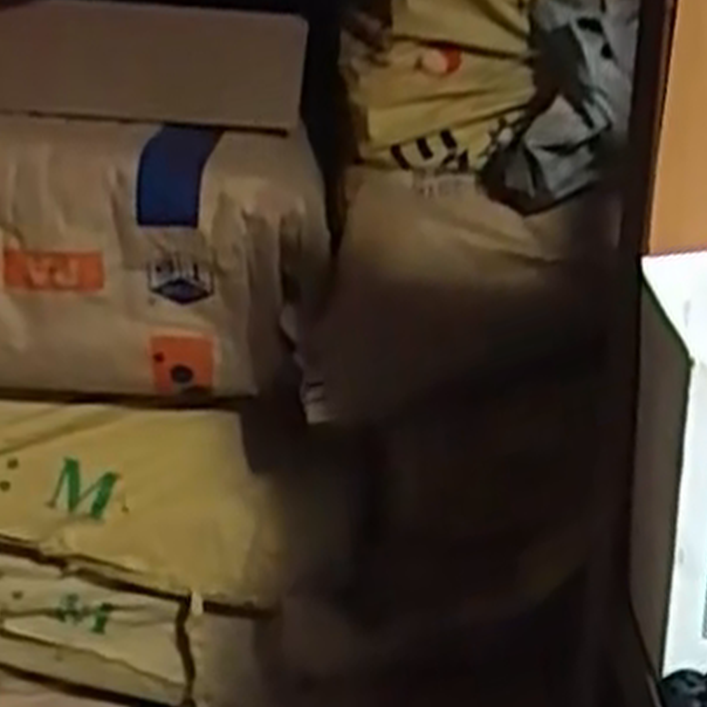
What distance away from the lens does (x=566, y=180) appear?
0.93 meters

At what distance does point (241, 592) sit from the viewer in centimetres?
103.7

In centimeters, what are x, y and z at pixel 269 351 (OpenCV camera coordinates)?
(-6.0, 0.0, 96.1)

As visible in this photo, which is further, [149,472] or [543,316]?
[149,472]

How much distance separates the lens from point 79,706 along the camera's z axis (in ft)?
3.84

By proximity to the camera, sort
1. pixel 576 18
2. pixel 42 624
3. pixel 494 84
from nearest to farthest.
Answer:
1. pixel 576 18
2. pixel 494 84
3. pixel 42 624

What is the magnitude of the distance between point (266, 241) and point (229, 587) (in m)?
0.28

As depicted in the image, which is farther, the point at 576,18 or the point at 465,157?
the point at 465,157

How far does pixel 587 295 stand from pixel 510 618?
0.905ft

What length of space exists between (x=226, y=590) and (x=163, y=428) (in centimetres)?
13.6

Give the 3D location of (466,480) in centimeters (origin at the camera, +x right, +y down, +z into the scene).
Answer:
(8.8, 9.9, 103.3)

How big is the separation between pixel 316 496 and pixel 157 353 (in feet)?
0.58

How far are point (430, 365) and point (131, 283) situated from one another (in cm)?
22.0

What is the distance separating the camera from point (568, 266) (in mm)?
939

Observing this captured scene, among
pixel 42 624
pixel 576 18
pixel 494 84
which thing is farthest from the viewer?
pixel 42 624

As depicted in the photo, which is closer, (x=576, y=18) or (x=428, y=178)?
(x=576, y=18)

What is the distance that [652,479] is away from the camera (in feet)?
1.77

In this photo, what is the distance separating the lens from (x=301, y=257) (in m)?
0.93

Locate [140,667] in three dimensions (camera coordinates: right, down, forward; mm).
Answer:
(-178, 262, 1103)

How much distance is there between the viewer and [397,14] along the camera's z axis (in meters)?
0.95

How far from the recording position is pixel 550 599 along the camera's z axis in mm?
1003

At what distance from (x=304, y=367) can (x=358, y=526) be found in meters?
0.22

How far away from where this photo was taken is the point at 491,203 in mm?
972
